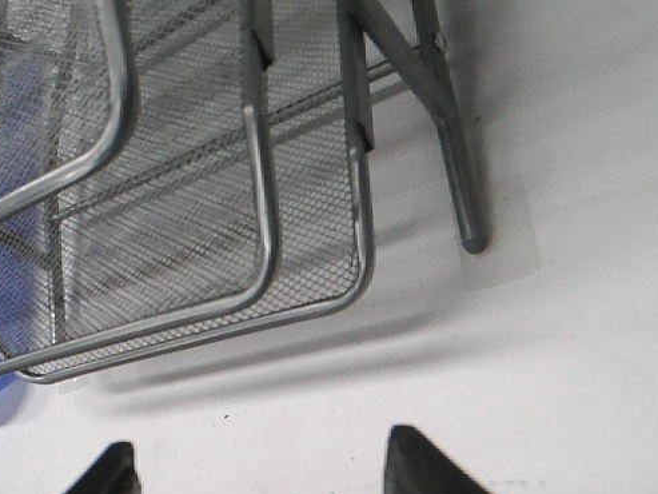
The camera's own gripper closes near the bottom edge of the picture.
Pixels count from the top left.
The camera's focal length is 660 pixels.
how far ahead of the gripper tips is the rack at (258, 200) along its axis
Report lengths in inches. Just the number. 3.8
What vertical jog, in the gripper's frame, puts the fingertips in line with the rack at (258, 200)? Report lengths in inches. 1.2 up
